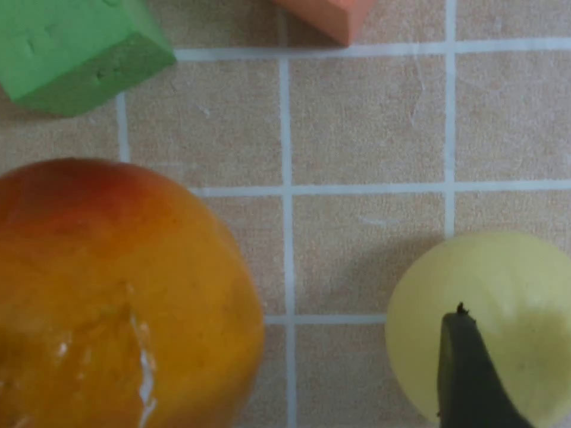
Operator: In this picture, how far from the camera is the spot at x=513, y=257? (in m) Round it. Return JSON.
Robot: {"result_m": 0.13}
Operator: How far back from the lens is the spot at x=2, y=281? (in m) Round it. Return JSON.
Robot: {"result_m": 0.09}
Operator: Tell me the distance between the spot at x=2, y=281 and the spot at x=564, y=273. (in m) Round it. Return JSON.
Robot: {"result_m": 0.12}
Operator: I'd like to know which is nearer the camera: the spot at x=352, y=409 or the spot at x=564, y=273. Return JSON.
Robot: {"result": "spot at x=564, y=273"}
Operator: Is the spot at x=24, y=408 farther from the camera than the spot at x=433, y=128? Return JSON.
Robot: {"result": false}
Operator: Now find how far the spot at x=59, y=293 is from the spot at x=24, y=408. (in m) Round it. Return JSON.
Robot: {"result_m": 0.02}
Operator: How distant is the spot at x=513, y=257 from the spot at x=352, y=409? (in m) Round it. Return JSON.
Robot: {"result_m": 0.07}
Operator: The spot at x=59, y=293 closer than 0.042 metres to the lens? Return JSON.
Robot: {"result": false}
